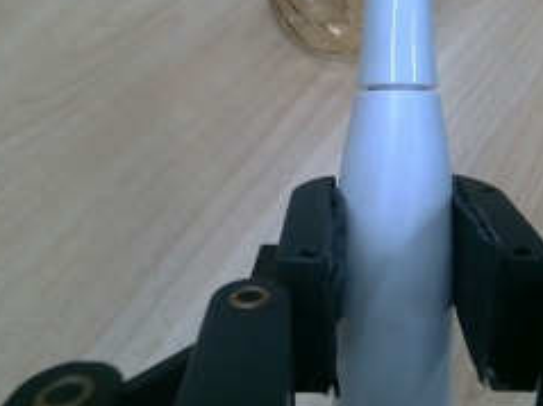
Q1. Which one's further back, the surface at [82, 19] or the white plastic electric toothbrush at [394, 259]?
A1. the surface at [82, 19]

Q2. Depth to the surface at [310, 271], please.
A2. 7.5 centimetres

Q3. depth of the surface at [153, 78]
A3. 23.8 centimetres

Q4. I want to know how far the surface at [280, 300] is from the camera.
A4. 7.1 centimetres

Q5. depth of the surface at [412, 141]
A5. 9.1 centimetres

